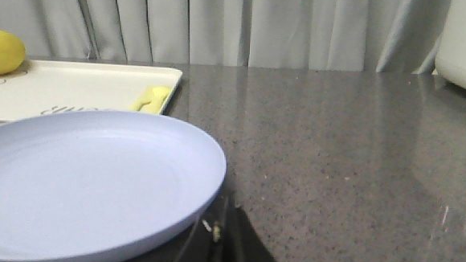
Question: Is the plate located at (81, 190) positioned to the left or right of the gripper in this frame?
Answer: Left, as far as I can tell.

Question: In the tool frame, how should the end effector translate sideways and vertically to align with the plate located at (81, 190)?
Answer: It's 112 mm to the left and 84 mm down in the gripper's frame.

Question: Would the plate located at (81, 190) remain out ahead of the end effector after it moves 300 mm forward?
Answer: No.

